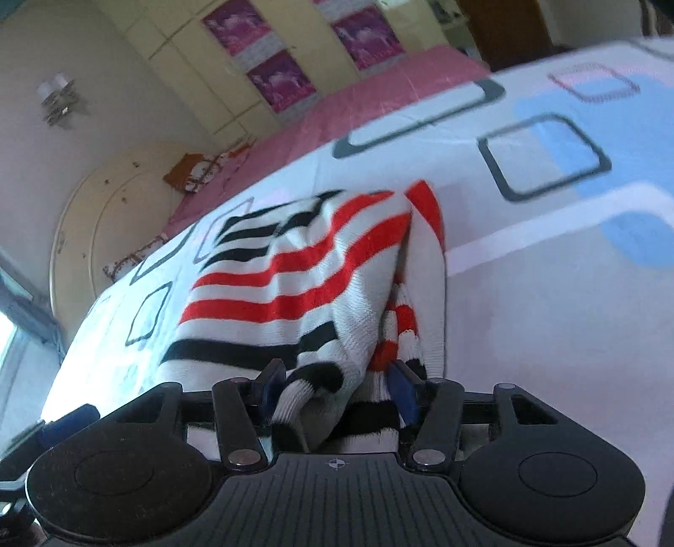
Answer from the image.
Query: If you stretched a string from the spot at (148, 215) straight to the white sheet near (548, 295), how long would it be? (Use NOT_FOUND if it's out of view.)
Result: 6.1ft.
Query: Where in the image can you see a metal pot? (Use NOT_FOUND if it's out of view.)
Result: NOT_FOUND
